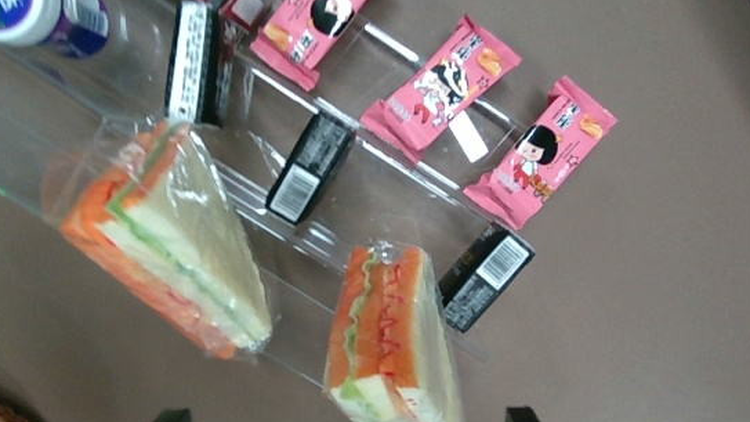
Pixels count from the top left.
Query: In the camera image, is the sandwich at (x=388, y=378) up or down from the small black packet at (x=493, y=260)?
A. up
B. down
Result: B.
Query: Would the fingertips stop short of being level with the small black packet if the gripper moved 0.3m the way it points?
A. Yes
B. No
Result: B.
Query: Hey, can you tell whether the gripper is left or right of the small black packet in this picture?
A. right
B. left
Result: B.
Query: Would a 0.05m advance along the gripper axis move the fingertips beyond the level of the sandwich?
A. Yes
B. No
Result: B.
